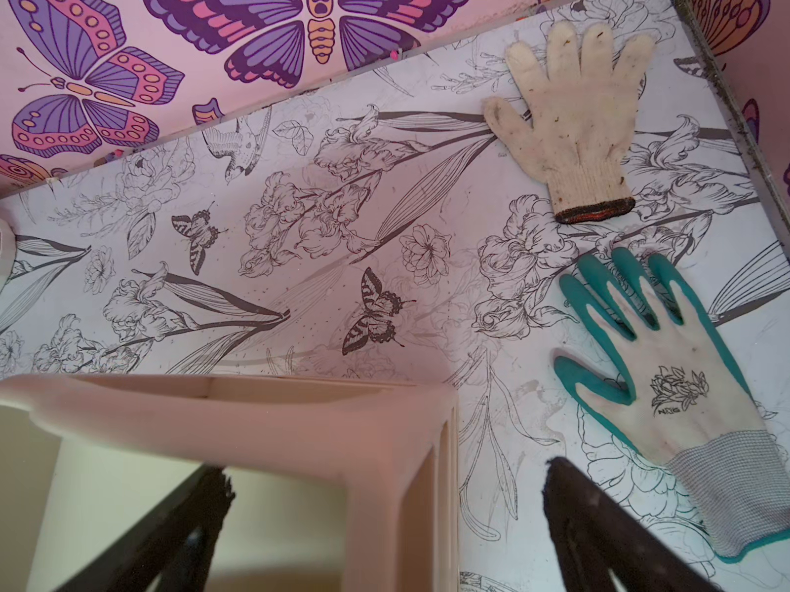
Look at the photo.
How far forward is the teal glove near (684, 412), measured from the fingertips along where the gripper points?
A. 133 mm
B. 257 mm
A
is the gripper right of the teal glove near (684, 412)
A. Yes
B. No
B
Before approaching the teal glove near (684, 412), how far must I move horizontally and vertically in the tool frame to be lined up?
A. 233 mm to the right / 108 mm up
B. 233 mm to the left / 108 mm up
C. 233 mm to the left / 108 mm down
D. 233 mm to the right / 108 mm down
D
